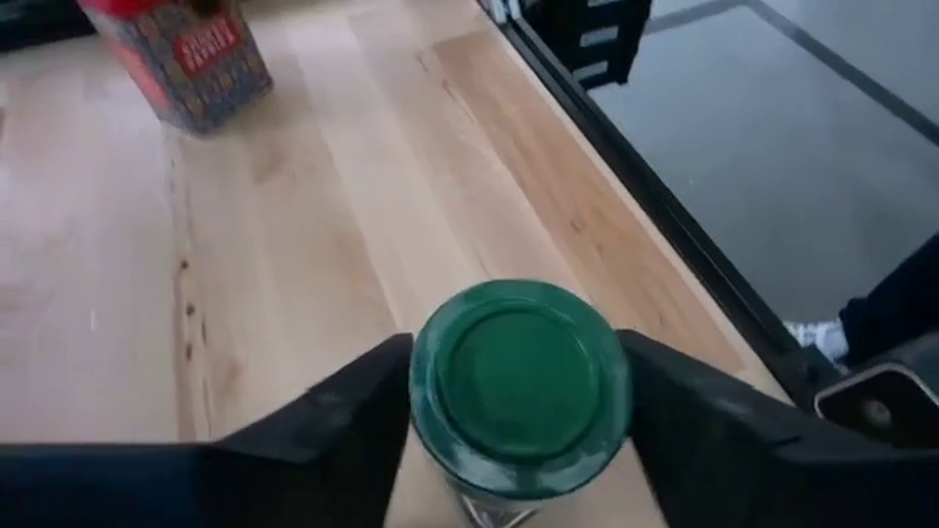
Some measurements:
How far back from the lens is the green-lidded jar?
8.9 centimeters.
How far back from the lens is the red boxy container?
25.3 centimeters.
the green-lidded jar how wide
4.2 centimeters.
